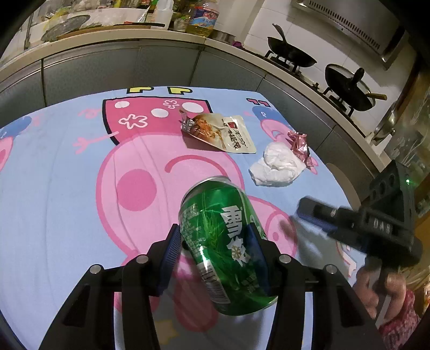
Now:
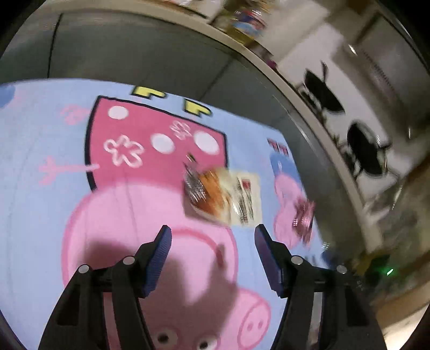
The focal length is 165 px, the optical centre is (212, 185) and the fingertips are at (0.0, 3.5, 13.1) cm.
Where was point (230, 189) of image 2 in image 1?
[218, 127]
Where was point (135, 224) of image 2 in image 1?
[150, 155]
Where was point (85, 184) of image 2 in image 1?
[111, 143]
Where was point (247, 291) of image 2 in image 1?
[258, 199]
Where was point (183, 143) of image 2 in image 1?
[174, 110]
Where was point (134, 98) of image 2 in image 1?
[130, 94]
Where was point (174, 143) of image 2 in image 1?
[168, 111]
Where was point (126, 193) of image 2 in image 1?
[141, 140]
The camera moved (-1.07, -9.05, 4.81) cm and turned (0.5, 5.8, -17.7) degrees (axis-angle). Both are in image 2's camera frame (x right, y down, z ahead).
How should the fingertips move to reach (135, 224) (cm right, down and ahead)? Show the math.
Match in image 1: (150, 155)
Lens distortion: too large to triangulate
Depth by eye ≈ 13.0 cm
Right of the camera ≈ -6.8 cm
Down from the camera ≈ 3.4 cm
Offset = (right, down, depth) - fingertips = (-6.8, 3.4, 13.0) - (0.0, 3.5, 13.1) = (-6.8, -0.1, -0.1) cm
Between the fingers? no
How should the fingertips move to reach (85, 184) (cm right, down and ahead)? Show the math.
Match in image 1: (111, 143)
Lens distortion: too large to triangulate
Depth by eye ≈ 11.5 cm
Right of the camera ≈ -11.3 cm
Down from the camera ≈ -0.1 cm
Offset = (right, down, depth) - fingertips = (-11.3, -0.1, 11.5) - (0.0, 3.5, 13.1) = (-11.3, -3.6, -1.6) cm
Between the fingers? no
